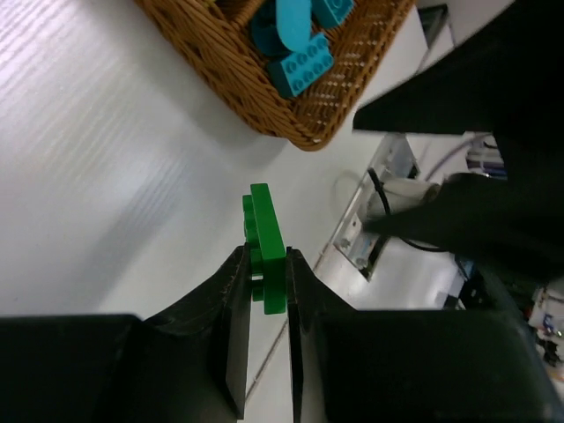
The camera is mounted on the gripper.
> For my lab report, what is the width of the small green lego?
0.6 inches
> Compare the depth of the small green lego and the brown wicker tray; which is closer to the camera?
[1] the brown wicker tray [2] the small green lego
[2]
